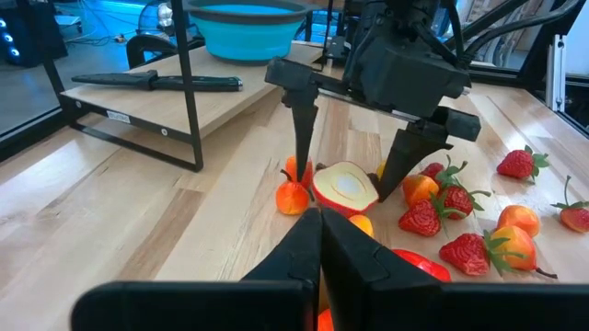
The distance between the camera and the point at [567, 42] comes out to 563mm.
The depth at the point at [524, 182] is 347mm.
Between the point at [535, 39] and the point at [161, 264], the one that lies farther from the camera is the point at [535, 39].
Of the point at [98, 188] and the point at [211, 270], the lower depth value goes to the point at [211, 270].
